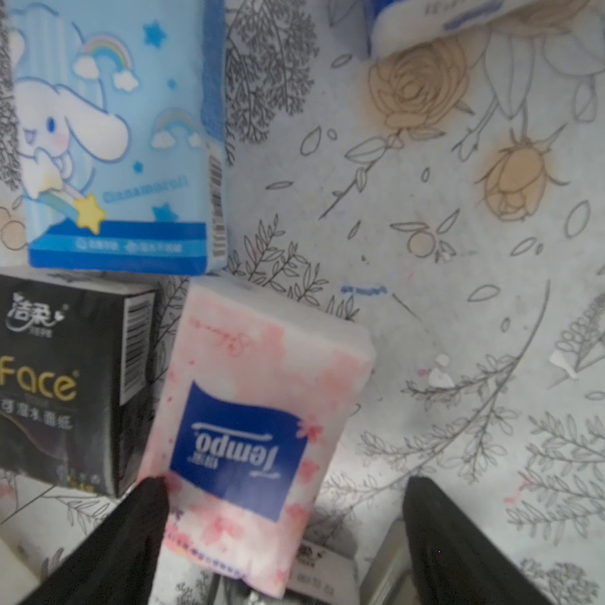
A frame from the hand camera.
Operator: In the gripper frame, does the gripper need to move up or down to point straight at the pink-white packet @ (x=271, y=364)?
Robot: The gripper should go up.
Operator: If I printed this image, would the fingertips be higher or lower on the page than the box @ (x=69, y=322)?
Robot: The fingertips are lower in the image.
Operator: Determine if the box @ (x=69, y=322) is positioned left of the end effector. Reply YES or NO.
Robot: YES
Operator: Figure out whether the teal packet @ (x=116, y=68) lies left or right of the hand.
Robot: Pretty sure it's left.
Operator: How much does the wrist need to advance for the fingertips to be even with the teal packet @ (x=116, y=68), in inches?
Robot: 1.3 inches ahead.
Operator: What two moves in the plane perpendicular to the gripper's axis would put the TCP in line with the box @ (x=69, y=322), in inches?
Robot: The alignment correction needed for the box @ (x=69, y=322) in the gripper frame is 2.5 inches to the left and 1.5 inches up.
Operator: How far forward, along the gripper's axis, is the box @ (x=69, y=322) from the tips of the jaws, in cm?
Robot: 2.2 centimeters or so.
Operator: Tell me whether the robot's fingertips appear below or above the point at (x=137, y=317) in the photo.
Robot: In the photo, the robot's fingertips are below the point at (x=137, y=317).
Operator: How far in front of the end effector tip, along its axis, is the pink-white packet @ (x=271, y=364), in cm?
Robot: I'd say 0.9 centimeters.
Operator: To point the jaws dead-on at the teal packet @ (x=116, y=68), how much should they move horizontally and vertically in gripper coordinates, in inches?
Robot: It's 1.6 inches to the left and 3.9 inches up.
